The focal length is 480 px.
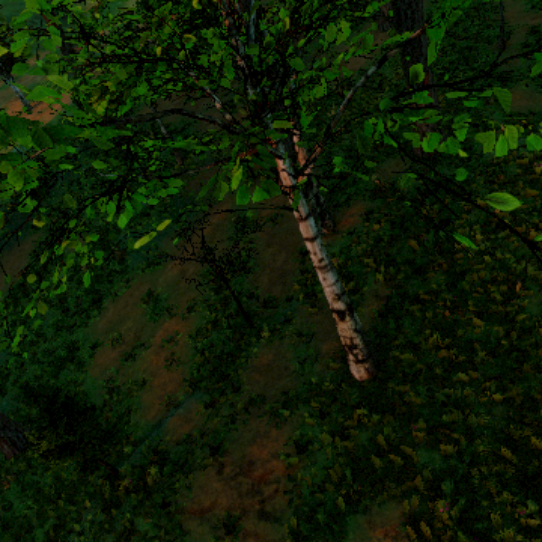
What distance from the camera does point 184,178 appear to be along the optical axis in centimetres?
2262

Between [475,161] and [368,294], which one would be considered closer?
[368,294]

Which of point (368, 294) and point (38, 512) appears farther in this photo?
point (38, 512)

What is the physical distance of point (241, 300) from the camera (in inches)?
639

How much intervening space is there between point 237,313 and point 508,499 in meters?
9.71

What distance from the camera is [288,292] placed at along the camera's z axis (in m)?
15.5

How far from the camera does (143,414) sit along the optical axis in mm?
14898

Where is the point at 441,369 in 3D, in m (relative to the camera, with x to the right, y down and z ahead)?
(3.60, 2.06, 10.12)

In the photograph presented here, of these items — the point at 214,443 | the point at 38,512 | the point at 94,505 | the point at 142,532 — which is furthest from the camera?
the point at 38,512

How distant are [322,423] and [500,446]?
3635 millimetres

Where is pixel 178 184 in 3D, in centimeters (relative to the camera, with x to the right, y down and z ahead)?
(-153, -145, 799)

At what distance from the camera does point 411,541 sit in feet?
26.2

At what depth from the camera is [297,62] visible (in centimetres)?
691

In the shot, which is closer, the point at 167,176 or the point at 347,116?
the point at 167,176

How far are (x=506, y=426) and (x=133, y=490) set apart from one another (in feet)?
28.2

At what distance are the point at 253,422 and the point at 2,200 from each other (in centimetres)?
2952

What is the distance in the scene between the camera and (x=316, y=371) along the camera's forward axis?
12.0 meters

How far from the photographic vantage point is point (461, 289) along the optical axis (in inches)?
451

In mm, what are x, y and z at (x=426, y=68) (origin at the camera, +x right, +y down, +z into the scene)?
(5190, -6739, 15735)

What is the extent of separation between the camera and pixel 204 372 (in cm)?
1364

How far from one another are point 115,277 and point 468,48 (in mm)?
19362

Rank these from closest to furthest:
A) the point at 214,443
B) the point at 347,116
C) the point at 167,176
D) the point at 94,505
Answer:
1. the point at 167,176
2. the point at 214,443
3. the point at 94,505
4. the point at 347,116

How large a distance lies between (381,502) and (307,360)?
423cm
